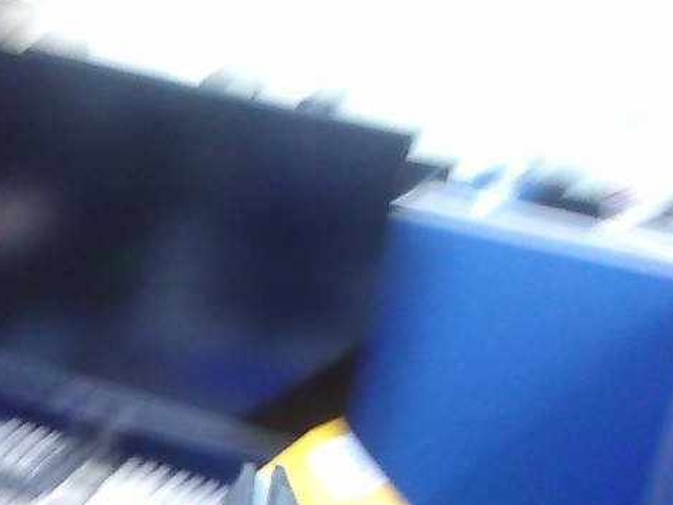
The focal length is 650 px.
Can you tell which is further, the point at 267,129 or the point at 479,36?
the point at 479,36

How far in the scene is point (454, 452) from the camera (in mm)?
794

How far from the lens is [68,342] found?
71.0cm

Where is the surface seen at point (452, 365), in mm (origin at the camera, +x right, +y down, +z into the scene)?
(136, 132, 775)

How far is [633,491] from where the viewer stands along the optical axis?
0.772 meters

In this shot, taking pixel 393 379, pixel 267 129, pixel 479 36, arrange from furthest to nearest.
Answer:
pixel 479 36
pixel 393 379
pixel 267 129

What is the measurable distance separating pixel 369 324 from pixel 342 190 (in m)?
0.140

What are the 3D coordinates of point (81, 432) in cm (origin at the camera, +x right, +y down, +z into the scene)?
(-32.3, 22.7, 83.2)

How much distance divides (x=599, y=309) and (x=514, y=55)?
771 millimetres

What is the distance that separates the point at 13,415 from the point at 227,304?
1.367ft

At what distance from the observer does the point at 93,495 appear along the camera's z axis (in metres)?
0.778

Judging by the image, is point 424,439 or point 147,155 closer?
point 147,155

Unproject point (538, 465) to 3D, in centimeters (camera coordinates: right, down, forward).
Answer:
(23.6, 24.8, 78.3)

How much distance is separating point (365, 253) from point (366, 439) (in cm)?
27.4

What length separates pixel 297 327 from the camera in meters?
0.675

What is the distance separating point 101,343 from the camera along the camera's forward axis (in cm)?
70.6

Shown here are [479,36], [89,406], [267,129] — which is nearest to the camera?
[267,129]

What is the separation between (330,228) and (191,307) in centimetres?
17.1

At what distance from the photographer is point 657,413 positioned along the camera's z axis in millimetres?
752

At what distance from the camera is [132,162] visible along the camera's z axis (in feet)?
2.196

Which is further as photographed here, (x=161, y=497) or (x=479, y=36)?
(x=479, y=36)

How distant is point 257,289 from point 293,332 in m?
0.058

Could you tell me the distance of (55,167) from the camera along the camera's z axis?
26.82 inches
